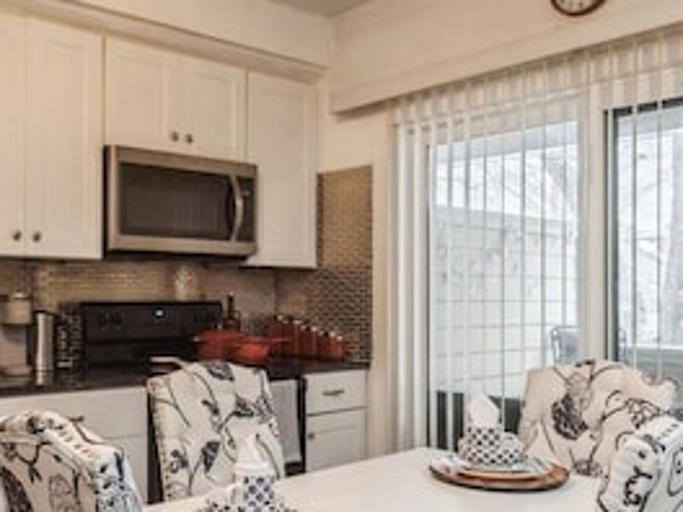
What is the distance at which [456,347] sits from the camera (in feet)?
10.9

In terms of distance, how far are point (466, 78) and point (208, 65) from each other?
3.50 feet

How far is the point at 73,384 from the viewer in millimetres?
2540

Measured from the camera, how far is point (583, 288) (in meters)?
2.98

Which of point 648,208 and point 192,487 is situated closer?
point 192,487

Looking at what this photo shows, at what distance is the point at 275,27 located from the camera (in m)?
3.55

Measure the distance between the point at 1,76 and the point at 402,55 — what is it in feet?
5.58

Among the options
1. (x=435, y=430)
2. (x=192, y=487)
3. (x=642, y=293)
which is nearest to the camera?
(x=192, y=487)

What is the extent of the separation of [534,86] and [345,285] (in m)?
1.19

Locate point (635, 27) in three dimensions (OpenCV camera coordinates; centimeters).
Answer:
(90, -73, 283)

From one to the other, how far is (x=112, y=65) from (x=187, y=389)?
156cm

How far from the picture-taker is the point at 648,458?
1.25 metres

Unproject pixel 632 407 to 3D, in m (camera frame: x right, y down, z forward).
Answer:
(0.75, 0.41, 2.28)

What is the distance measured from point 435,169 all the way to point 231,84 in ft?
3.16

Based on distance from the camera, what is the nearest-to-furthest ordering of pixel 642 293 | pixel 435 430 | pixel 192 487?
pixel 192 487, pixel 642 293, pixel 435 430

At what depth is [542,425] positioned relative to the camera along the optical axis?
245cm

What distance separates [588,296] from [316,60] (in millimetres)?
1627

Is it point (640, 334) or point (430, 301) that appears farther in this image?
point (430, 301)

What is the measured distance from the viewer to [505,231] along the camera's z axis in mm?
3200

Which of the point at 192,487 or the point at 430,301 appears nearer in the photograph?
the point at 192,487

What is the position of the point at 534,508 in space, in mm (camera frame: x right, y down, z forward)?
(406, 561, 1812)

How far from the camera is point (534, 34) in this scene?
3.08 meters

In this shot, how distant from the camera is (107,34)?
3.02m
